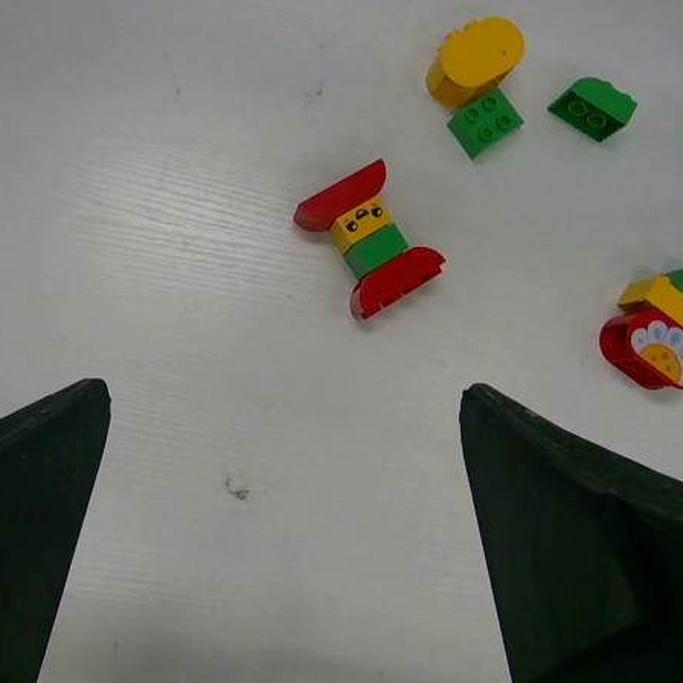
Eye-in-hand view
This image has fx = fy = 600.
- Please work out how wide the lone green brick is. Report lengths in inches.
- About 1.8 inches
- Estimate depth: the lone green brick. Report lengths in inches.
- About 16.2 inches
